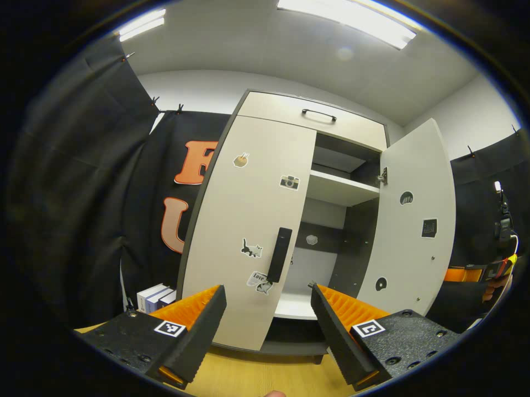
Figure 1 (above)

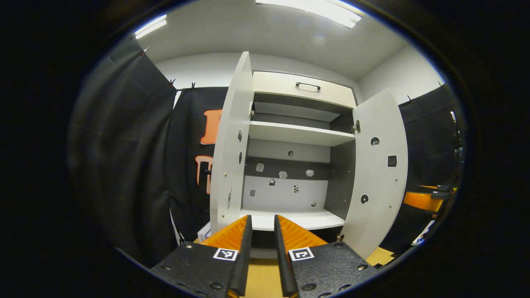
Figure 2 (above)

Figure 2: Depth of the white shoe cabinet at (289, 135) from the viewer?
600 mm, roughly.
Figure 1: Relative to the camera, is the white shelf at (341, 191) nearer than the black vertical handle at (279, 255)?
No
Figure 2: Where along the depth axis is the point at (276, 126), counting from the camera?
Close to 491 mm.
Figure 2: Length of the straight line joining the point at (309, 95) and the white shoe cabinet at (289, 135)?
The distance is about 231 mm.
